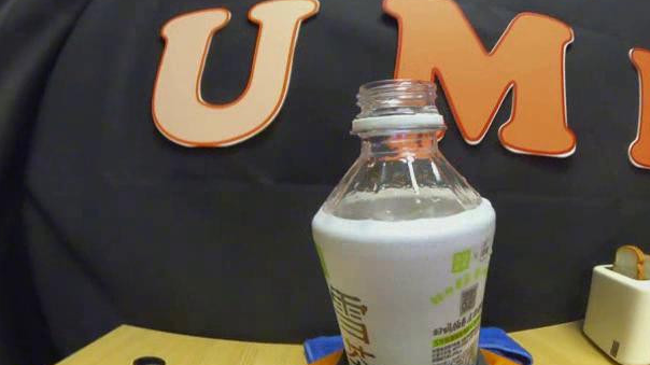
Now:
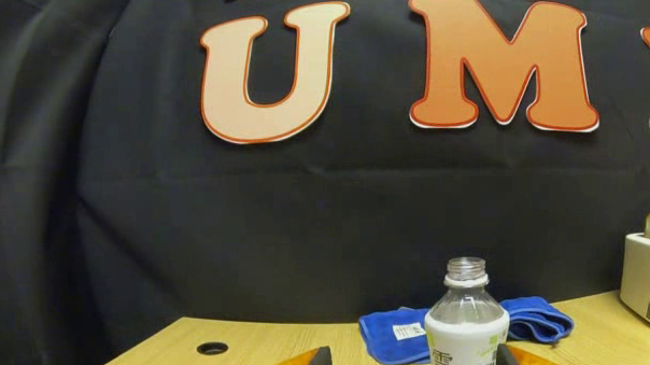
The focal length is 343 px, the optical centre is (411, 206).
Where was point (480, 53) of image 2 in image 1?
[455, 64]
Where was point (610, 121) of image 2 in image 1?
[587, 146]
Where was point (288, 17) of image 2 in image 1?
[253, 11]
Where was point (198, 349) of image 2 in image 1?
[134, 363]
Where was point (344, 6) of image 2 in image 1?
[314, 3]
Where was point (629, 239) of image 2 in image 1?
[596, 271]
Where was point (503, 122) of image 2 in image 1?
[472, 141]
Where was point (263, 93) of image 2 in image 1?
[216, 92]
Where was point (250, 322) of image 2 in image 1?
[190, 336]
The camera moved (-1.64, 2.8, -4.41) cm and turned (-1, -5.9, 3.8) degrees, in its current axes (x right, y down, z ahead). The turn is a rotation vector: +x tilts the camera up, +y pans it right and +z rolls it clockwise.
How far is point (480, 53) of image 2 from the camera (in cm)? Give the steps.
In image 1: (455, 64)
Lens distortion: too large to triangulate
Depth: about 52.4 cm
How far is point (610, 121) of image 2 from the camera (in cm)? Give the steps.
In image 1: (587, 146)
Lens distortion: too large to triangulate
Depth: about 55.3 cm
